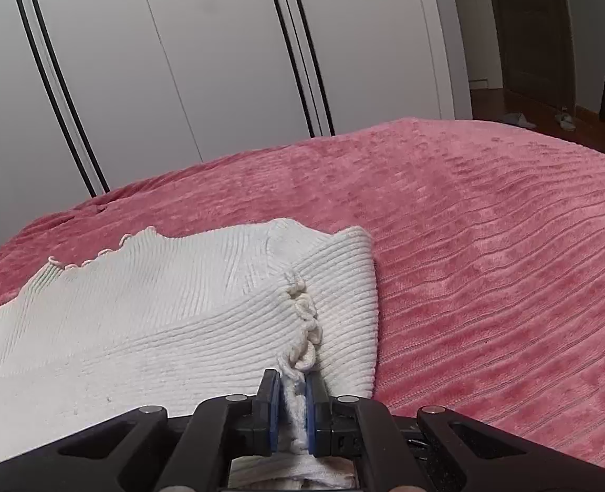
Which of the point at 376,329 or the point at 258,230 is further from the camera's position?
the point at 258,230

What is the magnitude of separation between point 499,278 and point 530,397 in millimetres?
72

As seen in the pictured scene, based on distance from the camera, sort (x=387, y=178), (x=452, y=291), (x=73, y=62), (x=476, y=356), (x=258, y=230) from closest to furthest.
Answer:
(x=476, y=356) → (x=452, y=291) → (x=258, y=230) → (x=387, y=178) → (x=73, y=62)

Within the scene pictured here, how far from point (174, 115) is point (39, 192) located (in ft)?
2.025

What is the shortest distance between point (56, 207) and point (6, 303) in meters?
1.134

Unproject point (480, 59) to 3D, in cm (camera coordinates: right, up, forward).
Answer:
(137.2, 148.1, 256.8)

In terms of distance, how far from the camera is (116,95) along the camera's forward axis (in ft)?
3.596

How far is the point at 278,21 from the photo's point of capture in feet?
3.352

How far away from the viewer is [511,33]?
219.9 cm

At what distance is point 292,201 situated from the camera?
1.068 ft

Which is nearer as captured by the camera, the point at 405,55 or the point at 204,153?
the point at 405,55

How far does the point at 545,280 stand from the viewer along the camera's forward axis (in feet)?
0.553

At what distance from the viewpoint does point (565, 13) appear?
1.556 meters

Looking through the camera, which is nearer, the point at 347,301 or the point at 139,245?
the point at 347,301

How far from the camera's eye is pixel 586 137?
154.5cm

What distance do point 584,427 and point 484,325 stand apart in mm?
67

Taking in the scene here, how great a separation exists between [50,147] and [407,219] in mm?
1358

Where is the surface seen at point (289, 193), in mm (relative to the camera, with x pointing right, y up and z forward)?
(-11, 46, 342)

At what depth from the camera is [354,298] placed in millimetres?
166

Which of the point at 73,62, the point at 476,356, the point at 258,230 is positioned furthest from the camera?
the point at 73,62

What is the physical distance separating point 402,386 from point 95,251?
32.3 centimetres

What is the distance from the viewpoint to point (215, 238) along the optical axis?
0.281 meters

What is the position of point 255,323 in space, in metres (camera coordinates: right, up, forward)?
(-0.020, -0.032, 0.163)
